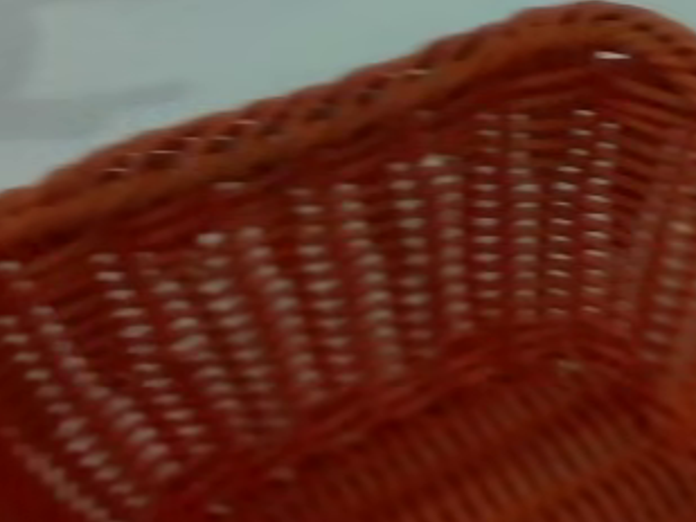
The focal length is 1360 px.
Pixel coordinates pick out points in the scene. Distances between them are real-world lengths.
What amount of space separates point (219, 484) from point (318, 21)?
9.35 inches

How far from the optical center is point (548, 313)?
1.414 feet

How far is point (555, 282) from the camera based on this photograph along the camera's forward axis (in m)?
0.425

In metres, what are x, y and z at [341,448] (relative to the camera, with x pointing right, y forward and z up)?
(-0.002, 0.425, -0.058)

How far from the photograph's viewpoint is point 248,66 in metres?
0.561

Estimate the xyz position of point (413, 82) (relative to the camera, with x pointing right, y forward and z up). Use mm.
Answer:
(18, 372, 49)

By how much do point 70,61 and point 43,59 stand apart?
1.2cm

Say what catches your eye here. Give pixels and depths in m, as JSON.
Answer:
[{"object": "basket", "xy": [422, 433], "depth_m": 0.426}]

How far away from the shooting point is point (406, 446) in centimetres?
42.3

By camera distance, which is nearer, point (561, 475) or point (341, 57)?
point (561, 475)

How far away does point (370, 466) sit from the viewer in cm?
42.0

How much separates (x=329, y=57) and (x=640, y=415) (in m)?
0.217

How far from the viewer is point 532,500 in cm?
40.4

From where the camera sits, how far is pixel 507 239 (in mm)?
415

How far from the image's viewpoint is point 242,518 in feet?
1.356

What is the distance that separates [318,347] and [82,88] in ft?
0.675
